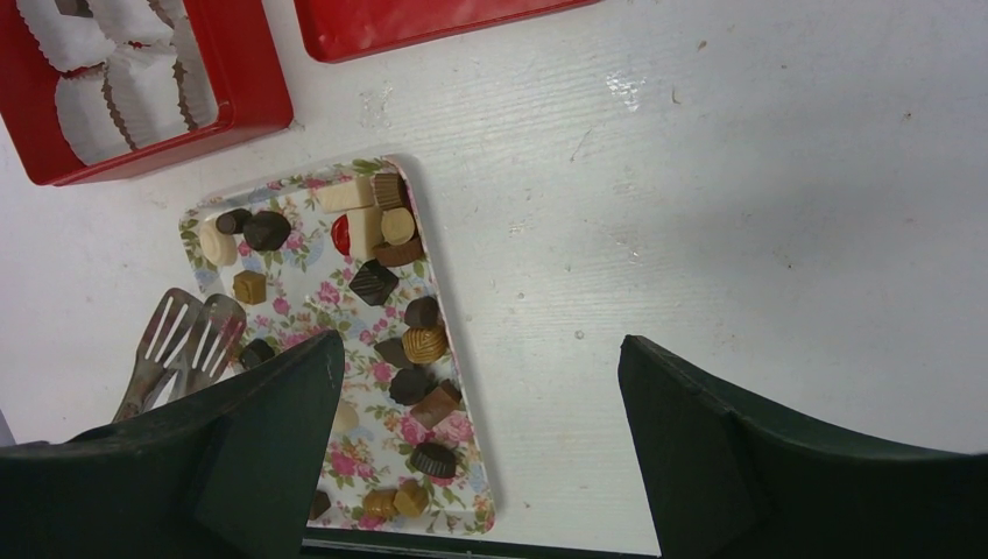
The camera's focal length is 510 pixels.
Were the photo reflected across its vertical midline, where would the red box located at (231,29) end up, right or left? Right
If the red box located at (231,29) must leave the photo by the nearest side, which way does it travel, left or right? Left
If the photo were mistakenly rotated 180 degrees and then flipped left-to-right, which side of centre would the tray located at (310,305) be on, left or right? Left
